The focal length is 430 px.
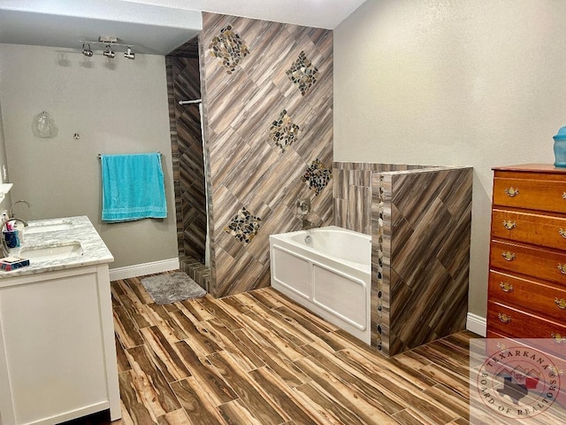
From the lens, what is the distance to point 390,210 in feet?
9.22

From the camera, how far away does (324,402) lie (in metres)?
2.45

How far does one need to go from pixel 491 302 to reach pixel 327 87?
2754 mm

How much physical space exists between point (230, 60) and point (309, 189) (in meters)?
1.49

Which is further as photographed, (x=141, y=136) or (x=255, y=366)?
(x=141, y=136)

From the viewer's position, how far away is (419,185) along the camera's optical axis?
291cm

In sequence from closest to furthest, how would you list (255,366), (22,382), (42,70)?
(22,382), (255,366), (42,70)

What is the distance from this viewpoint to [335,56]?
4.40 metres

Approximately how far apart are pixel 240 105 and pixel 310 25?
1.10 metres

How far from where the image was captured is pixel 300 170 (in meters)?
4.41

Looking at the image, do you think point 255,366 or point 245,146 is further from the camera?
point 245,146

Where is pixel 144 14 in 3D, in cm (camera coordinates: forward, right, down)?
(346, -112, -159)

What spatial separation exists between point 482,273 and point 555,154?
111cm

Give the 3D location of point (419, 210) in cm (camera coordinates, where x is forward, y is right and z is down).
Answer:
(293, 93, -2)

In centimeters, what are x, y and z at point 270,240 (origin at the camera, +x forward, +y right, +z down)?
(432, -13, 28)

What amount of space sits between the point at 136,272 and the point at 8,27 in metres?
2.60

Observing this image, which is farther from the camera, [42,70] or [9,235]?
[42,70]

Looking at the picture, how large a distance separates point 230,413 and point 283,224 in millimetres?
2286

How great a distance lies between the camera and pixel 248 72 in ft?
13.2

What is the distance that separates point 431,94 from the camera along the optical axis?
133 inches

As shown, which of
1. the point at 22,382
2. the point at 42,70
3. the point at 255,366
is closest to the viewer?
the point at 22,382

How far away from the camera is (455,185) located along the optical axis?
10.1ft

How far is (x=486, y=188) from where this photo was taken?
306cm
